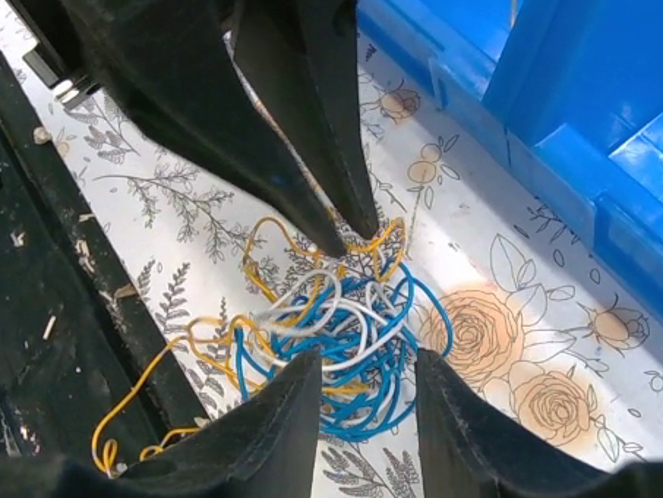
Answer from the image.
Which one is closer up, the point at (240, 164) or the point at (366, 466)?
The point at (240, 164)
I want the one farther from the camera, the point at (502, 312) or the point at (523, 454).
The point at (502, 312)
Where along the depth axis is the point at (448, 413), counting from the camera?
9.5 cm
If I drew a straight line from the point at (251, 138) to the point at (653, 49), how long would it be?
13.4 cm
